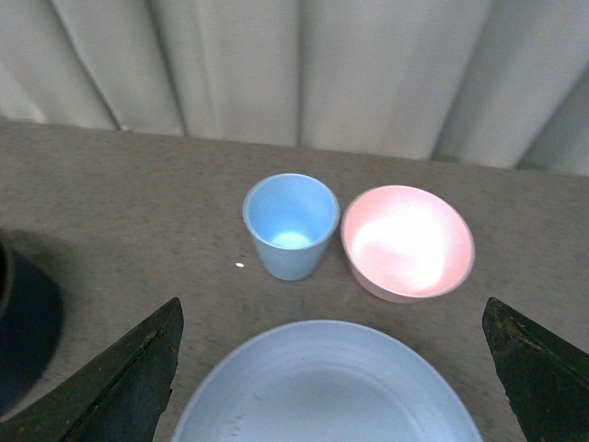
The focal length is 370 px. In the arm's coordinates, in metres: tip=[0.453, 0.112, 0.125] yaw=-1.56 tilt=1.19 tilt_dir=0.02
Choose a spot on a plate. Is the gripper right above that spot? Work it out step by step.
Plate: pixel (317, 381)
Spot straight below the gripper: (309, 438)
Gap right in the image: about 0.008 m
Gap up in the image: about 0.039 m
Image right, in the arm's axes = (cos(yaw), sin(yaw)) = (cos(-1.56), sin(-1.56)) = (0.011, -1.000)
Image up, in the arm's axes = (-sin(yaw), cos(yaw)) = (1.000, 0.011)
Move = gap right * image right + gap up * image up = 0.008 * (0.011, -1.000) + 0.039 * (1.000, 0.011) = (0.039, -0.008) m
New position = tip + move = (0.453, 0.112) + (0.039, -0.008) = (0.492, 0.104) m
Length of the move = sqrt(0.039^2 + (-0.008)^2) = 0.040 m
Lined up (within 0.02 m)? 0.040 >= 0.02, so no
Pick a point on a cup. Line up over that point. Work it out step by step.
Cup: pixel (291, 211)
Spot straight below the gripper: (309, 438)
Gap right in the image: about -0.014 m
Gap up in the image: about 0.183 m
Image right, in the arm's axes = (cos(yaw), sin(yaw)) = (cos(-1.56), sin(-1.56)) = (0.011, -1.000)
Image up, in the arm's axes = (-sin(yaw), cos(yaw)) = (1.000, 0.011)
Move = gap right * image right + gap up * image up = -0.014 * (0.011, -1.000) + 0.183 * (1.000, 0.011) = (0.183, 0.016) m
New position = tip + move = (0.453, 0.112) + (0.183, 0.016) = (0.636, 0.128) m
Length of the move = sqrt(0.183^2 + 0.016^2) = 0.184 m
Lined up already (within 0.02 m)? 0.184 >= 0.02, so no
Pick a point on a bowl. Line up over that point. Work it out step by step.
Bowl: pixel (408, 241)
Spot straight below the gripper: (309, 438)
Gap right in the image: about 0.106 m
Gap up in the image: about 0.178 m
Image right, in the arm's axes = (cos(yaw), sin(yaw)) = (cos(-1.56), sin(-1.56)) = (0.011, -1.000)
Image up, in the arm's axes = (-sin(yaw), cos(yaw)) = (1.000, 0.011)
Move = gap right * image right + gap up * image up = 0.106 * (0.011, -1.000) + 0.178 * (1.000, 0.011) = (0.179, -0.104) m
New position = tip + move = (0.453, 0.112) + (0.179, -0.104) = (0.632, 0.008) m
Length of the move = sqrt(0.179^2 + (-0.104)^2) = 0.207 m
Lined up already (within 0.02 m)? 0.207 >= 0.02, so no
